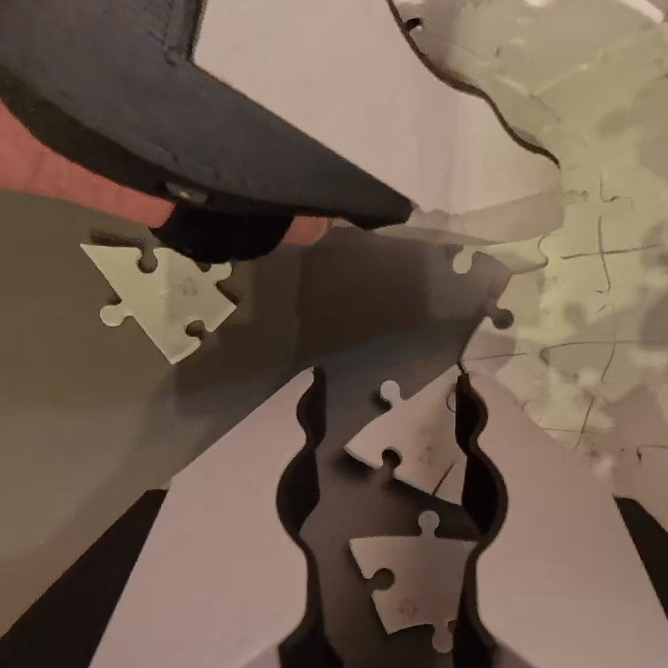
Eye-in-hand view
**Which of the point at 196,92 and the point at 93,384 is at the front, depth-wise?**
the point at 196,92

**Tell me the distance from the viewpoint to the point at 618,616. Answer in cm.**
6.4 centimetres

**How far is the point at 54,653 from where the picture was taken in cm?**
6.5 centimetres

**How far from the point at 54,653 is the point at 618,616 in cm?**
7.1 centimetres

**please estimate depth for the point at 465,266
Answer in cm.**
16.1 centimetres

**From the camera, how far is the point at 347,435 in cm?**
14.9 centimetres

